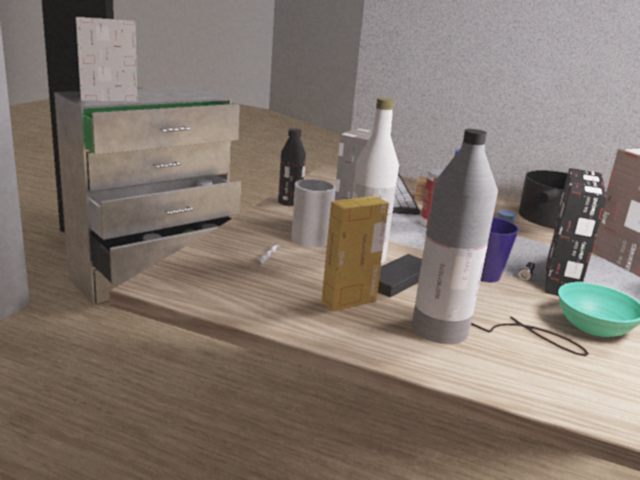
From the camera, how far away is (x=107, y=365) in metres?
2.154

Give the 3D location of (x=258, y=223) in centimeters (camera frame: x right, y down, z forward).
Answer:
(-12.9, -3.5, 132.1)

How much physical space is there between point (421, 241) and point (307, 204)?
26.8 centimetres

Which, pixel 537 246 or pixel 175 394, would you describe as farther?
pixel 175 394

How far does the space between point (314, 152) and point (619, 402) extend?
4310 mm

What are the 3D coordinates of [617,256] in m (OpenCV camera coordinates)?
(0.600, 0.033, 1.268)

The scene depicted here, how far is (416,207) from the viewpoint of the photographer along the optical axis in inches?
57.47

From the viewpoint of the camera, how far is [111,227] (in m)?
2.330

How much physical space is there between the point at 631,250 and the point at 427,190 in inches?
16.49

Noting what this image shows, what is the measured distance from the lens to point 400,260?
1.150 m

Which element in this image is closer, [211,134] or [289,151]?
[289,151]

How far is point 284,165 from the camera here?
140.4cm

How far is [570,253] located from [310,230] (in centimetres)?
47.0

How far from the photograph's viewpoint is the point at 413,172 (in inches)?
76.25

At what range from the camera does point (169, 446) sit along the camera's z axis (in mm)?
1817

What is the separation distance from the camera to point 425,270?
91.7 centimetres

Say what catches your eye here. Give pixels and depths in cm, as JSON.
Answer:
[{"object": "mug", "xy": [312, 212], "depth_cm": 119.9}]

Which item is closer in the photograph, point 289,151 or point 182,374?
point 289,151
